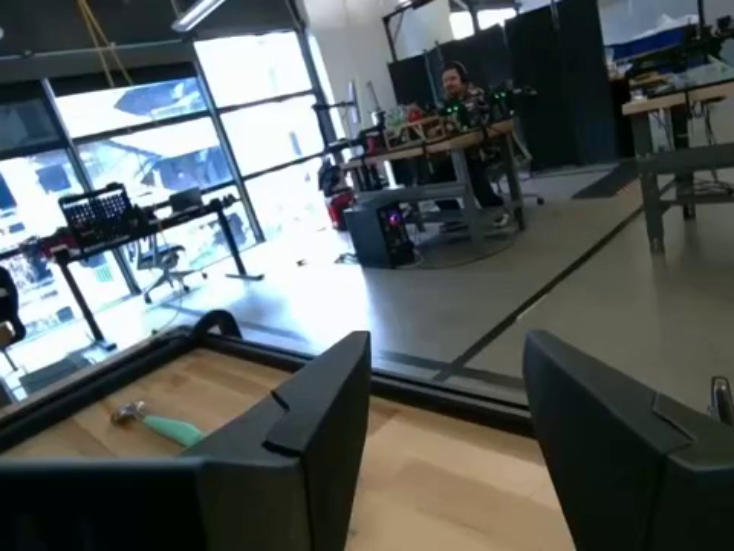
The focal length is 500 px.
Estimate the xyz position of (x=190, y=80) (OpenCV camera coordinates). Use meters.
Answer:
(-1.602, -1.786, 4.680)

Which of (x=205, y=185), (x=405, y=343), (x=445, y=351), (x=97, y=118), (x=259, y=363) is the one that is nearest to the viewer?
(x=259, y=363)

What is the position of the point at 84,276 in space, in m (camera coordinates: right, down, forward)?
(-2.192, 0.004, 4.083)

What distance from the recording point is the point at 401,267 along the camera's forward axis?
3.610m

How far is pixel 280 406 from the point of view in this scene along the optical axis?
7.2cm

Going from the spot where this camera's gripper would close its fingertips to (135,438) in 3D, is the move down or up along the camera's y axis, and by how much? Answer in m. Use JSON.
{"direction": "down", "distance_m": 0.149}

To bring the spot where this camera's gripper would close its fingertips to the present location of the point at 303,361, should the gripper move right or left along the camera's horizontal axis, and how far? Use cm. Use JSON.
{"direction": "left", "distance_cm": 9.0}

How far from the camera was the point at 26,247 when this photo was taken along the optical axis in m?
3.905

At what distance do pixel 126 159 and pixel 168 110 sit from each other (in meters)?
0.587

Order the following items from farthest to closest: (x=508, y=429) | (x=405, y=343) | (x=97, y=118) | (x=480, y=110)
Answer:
(x=97, y=118) → (x=480, y=110) → (x=405, y=343) → (x=508, y=429)

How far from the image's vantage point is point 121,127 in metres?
4.430

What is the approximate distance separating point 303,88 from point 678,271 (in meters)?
4.040

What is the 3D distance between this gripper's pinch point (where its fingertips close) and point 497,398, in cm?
30.2

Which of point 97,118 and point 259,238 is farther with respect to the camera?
point 259,238

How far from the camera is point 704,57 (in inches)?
100.49

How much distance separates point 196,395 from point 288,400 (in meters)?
0.542

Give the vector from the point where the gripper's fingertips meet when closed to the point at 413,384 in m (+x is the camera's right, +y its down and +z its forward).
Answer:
(0.023, 0.082, 0.348)

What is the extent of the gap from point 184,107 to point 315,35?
55.24 inches

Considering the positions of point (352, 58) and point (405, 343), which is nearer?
point (405, 343)

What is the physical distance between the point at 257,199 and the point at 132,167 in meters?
1.111

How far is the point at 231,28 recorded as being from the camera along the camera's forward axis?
15.697ft

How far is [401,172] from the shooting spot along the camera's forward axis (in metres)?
4.042

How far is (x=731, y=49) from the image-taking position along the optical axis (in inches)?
108.50

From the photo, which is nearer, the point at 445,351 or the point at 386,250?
the point at 445,351

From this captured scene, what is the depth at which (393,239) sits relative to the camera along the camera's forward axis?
3797 mm

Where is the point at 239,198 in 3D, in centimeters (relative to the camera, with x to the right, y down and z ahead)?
(-121.4, -74.6, 491.4)

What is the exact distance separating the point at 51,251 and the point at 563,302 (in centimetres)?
361.2
